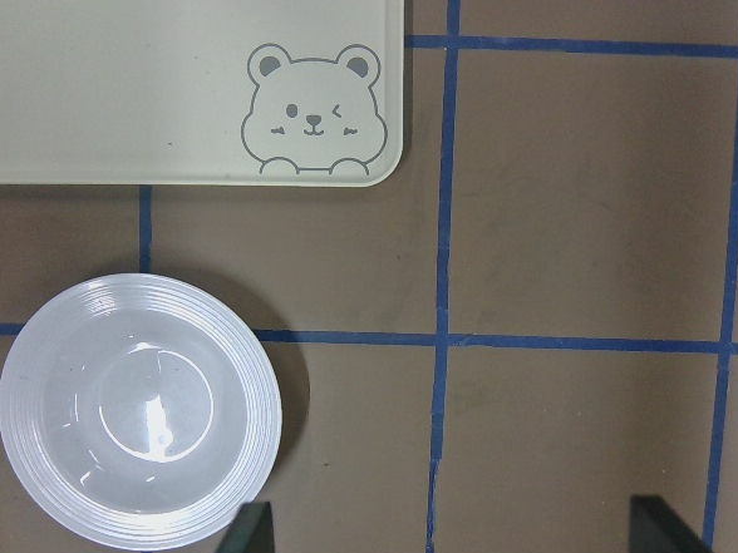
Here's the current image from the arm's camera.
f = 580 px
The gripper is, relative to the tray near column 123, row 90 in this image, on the right.
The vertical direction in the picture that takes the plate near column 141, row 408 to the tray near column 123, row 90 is up.
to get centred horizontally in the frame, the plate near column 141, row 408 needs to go right.
